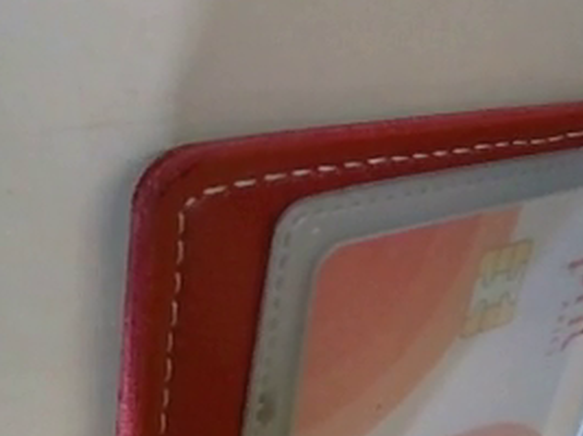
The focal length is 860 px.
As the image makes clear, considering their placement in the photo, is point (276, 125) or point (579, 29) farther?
point (579, 29)

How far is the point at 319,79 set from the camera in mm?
77

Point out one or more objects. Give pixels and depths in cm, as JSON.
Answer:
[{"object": "orange-and-white credit card", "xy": [426, 376], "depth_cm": 9.9}]

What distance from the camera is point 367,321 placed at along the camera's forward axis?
8.7 cm

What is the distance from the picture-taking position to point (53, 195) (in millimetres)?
66

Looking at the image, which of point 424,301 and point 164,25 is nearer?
point 164,25

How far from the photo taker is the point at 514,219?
9.4 cm

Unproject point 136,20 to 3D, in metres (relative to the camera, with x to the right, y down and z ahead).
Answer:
(-0.011, -0.015, 0.064)

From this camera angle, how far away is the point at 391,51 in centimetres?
8.1

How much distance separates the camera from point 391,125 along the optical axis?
8.2cm

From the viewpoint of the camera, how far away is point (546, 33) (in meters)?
0.093

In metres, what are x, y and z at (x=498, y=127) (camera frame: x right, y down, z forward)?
(0.021, -0.009, 0.089)

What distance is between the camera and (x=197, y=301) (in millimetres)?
73

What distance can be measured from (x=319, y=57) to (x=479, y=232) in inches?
1.09

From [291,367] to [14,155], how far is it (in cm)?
3.4

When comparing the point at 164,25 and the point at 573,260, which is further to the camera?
the point at 573,260

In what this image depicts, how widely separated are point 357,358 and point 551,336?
0.038 m
